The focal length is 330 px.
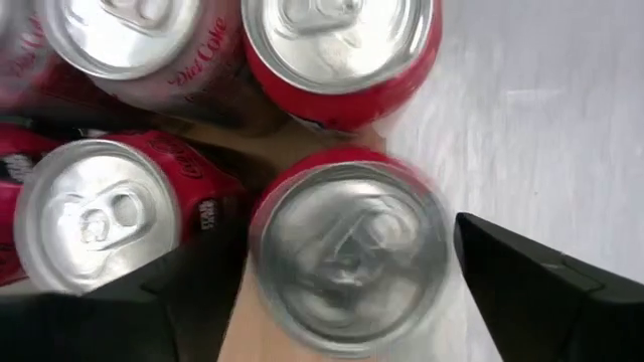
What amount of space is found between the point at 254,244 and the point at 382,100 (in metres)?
0.058

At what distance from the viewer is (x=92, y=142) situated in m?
0.101

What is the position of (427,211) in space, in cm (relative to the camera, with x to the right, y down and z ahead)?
(3.0, 0.8, 9.2)

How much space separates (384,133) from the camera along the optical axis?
254 mm

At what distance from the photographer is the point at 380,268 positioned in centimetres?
9.2

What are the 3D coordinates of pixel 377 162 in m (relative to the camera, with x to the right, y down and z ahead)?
(0.016, -0.005, 0.091)

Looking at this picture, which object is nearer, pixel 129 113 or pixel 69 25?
pixel 69 25

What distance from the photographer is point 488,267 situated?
0.290ft

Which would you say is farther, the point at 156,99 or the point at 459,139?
the point at 459,139

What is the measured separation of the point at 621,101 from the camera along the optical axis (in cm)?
23.3

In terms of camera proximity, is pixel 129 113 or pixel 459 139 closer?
pixel 129 113

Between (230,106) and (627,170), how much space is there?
27.6cm

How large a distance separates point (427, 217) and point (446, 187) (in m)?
0.170

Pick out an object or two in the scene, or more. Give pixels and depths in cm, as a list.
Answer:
- red can (346, 262): 9.2 cm

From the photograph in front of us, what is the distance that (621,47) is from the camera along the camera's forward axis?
0.765 ft

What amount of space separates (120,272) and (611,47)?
0.326 metres

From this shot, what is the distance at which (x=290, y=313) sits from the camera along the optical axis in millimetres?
94

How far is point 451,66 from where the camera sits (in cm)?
24.8
